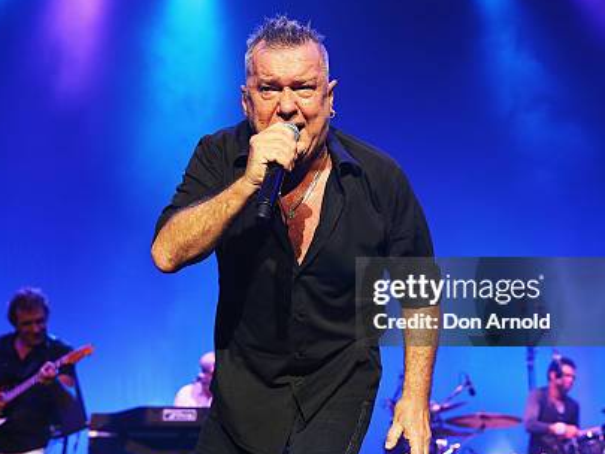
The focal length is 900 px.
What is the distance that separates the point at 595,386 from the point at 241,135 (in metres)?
7.09

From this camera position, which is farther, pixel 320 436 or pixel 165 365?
pixel 165 365

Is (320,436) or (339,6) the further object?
(339,6)

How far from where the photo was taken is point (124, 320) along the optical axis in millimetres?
8550

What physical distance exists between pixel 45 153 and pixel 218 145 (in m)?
6.56

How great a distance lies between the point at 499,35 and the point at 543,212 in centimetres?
185

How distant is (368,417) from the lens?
2.39m

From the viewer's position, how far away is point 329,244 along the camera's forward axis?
2467 mm

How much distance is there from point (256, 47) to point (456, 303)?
970 millimetres

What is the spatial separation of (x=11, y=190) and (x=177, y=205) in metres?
6.69

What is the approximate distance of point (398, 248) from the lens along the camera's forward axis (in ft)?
8.51

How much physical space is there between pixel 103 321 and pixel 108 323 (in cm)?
4

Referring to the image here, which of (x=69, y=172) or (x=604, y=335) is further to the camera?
(x=69, y=172)

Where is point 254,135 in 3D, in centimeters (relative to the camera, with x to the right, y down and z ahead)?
(-13, -24, 239)

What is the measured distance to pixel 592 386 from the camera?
28.9 ft

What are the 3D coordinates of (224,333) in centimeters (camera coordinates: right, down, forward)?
(-22, 30, 252)

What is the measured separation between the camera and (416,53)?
29.9 feet

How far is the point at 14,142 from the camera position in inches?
344

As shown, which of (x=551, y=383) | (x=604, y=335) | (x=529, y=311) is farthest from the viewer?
(x=551, y=383)

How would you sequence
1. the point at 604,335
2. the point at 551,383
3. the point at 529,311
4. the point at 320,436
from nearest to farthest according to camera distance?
the point at 320,436 < the point at 529,311 < the point at 604,335 < the point at 551,383

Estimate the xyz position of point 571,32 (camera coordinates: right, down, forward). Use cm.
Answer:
(270, -196, 909)

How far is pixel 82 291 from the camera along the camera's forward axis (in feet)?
28.1

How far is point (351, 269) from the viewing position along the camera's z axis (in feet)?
8.20
